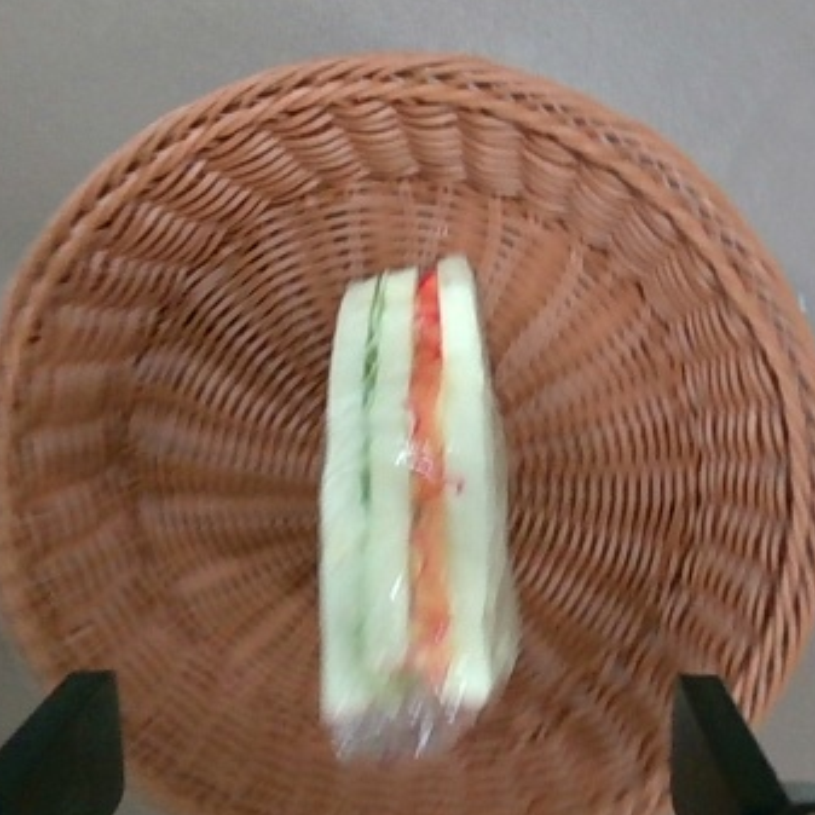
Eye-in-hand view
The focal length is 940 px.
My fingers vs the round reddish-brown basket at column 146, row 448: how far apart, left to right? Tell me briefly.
From here, 0.112 m to the left.
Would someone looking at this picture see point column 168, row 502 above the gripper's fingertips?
Yes.
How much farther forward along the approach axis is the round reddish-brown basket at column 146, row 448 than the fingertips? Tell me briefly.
Close to 0.198 m.
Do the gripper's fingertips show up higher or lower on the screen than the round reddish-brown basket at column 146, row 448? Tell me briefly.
The gripper's fingertips are lower in the frame.
